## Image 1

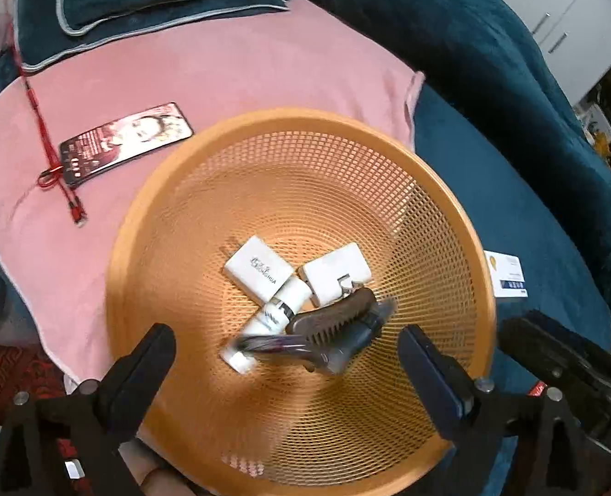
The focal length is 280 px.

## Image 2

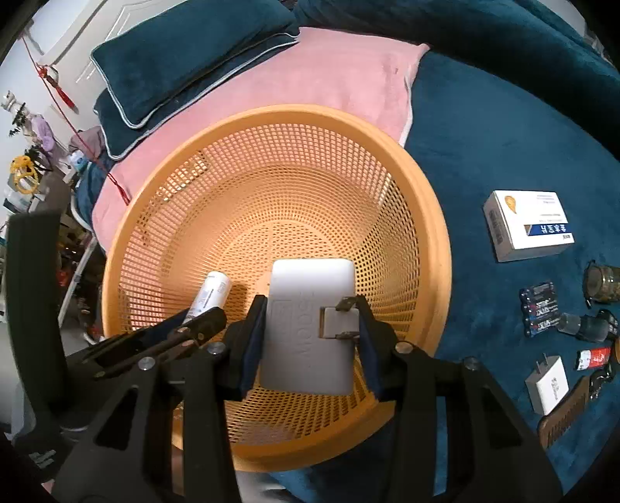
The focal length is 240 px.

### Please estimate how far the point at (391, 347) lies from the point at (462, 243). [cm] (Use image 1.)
11.6

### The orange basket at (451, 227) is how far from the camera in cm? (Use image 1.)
22.6

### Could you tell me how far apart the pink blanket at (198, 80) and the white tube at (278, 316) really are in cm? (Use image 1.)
33.5

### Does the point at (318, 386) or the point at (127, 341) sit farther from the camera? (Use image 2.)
point at (127, 341)

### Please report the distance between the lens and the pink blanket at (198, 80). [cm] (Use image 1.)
32.7

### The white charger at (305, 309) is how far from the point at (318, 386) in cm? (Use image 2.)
3.7

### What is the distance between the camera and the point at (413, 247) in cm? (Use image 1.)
26.2

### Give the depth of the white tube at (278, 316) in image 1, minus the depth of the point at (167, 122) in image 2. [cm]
-23.8

